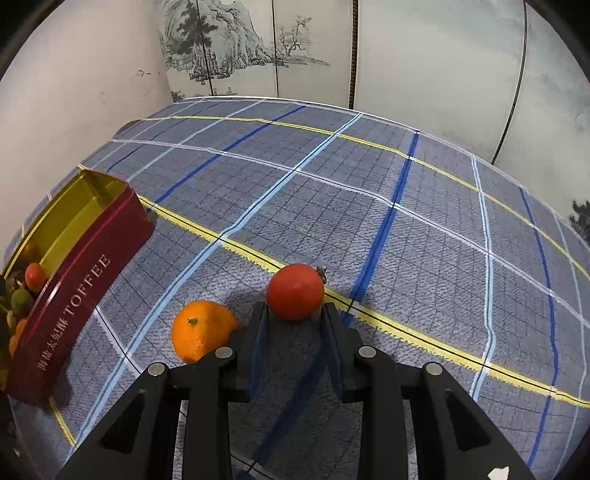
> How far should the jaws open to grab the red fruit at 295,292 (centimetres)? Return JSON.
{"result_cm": 3}
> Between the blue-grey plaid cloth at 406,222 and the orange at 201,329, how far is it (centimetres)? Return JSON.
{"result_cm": 17}
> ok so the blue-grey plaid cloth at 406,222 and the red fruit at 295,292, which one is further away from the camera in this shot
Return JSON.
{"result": "blue-grey plaid cloth"}
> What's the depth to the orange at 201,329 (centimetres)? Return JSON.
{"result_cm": 10}
